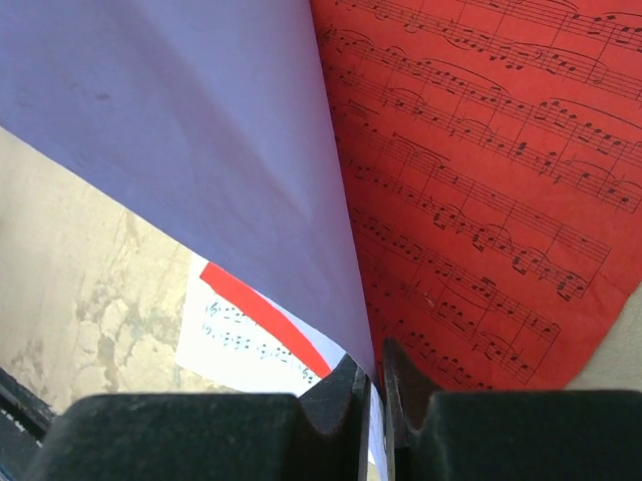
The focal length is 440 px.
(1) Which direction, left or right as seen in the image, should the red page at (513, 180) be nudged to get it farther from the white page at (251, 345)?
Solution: right
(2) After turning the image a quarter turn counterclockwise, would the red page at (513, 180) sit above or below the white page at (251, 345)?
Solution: above
